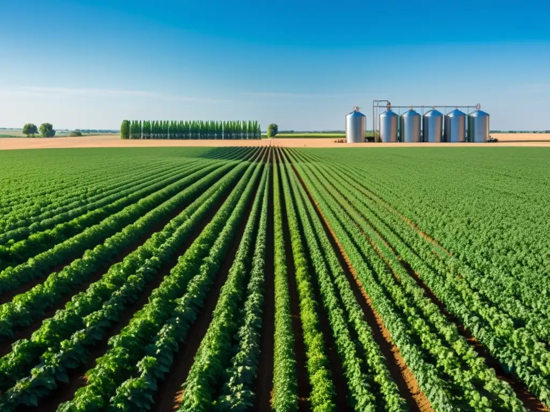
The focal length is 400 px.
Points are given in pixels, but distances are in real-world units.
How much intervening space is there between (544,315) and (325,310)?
5.61 metres

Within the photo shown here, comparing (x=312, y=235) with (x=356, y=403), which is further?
(x=312, y=235)

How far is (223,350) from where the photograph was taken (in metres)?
9.12

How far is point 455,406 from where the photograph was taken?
24.3ft

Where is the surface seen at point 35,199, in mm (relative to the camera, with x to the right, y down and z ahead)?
(-13982, -361, 23516)

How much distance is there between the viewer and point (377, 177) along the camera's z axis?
36.3 metres

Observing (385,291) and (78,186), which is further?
(78,186)

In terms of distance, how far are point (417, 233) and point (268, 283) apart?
7972 mm

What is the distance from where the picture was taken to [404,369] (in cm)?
905

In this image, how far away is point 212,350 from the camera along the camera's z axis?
8.84 metres

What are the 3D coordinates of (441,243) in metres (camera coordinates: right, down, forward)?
(6.89, 1.57, 16.67)

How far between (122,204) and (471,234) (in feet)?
62.3

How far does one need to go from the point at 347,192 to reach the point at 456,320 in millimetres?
18713

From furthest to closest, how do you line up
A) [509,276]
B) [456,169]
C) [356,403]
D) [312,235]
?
[456,169] → [312,235] → [509,276] → [356,403]

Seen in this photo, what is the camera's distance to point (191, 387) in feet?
25.5

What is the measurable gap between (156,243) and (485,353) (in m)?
12.6

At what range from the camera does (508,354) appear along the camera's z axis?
8906 mm

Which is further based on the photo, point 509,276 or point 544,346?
point 509,276

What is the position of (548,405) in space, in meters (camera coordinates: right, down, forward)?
(5.21, 3.82, 7.68)

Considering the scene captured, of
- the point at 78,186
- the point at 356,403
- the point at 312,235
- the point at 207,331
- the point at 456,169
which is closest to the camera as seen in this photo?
the point at 356,403

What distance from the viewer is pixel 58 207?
22156 millimetres

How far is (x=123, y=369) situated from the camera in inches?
336

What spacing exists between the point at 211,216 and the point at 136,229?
18.2ft
